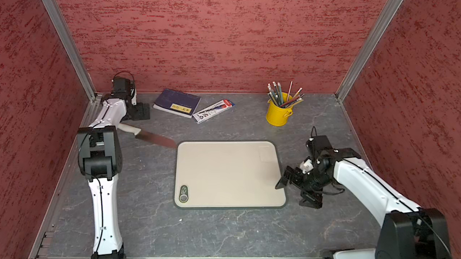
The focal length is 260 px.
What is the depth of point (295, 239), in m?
0.830
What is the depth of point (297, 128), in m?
1.110
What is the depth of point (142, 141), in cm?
106.6
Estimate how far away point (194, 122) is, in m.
1.123
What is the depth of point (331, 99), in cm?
122.9
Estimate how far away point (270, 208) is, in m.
0.890
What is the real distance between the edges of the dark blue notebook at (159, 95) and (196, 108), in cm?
18.9
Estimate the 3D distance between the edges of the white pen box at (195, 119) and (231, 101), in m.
0.188
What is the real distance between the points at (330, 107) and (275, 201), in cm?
55.6
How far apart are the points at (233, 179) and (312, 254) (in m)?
0.334
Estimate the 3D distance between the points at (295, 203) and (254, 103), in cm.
48.4
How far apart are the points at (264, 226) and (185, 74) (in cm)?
70.6
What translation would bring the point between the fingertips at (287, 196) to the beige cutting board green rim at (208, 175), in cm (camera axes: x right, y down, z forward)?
-25.5, -4.5, 11.2
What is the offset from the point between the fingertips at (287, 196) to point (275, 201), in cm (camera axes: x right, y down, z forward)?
-2.6, 3.3, 4.9
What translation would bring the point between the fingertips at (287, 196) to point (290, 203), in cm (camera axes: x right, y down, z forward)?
2.8, 4.0, 5.4
